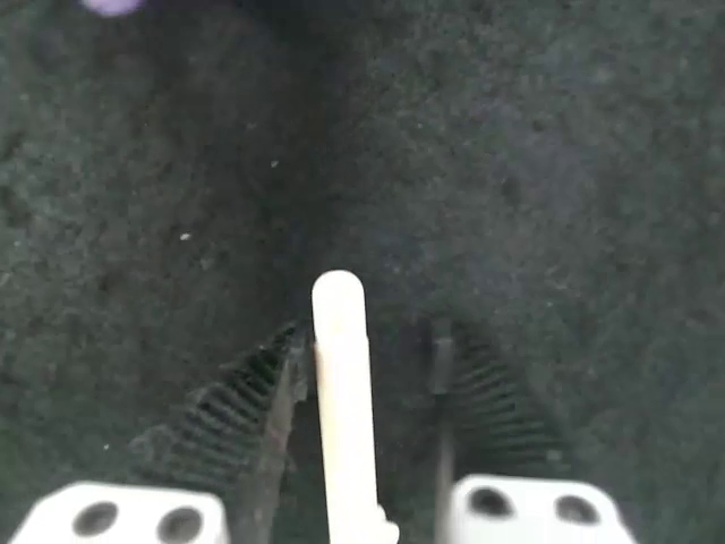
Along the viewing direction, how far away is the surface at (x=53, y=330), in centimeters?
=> 11.9 cm
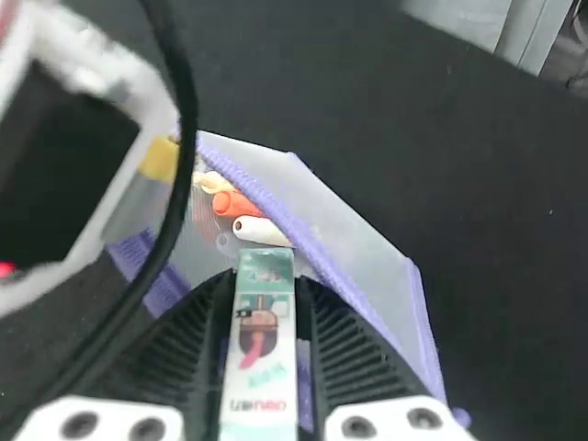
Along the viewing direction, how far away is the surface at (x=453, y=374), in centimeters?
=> 26.8 cm
